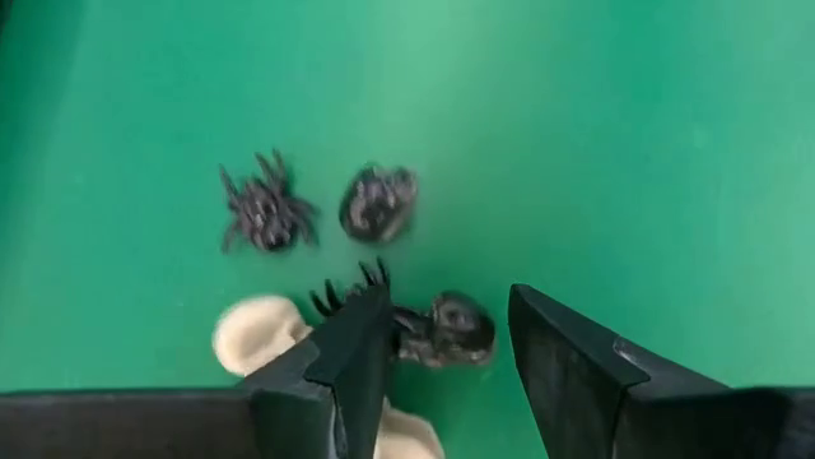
Q: Suppose a tracker confused the two and placed the dark trinket at the spider's location. In the image, is its error toward the right or left?
A: left
Q: If you pan a magnifier downward starting at the photo's top edge, which of the dark trinket or the spider does it pass over first?
A: the spider
Q: If the aim is to nudge the spider so it ends up further from the dark trinket, should the gripper contact the spider on its left or right side from the camera's perspective?
A: right
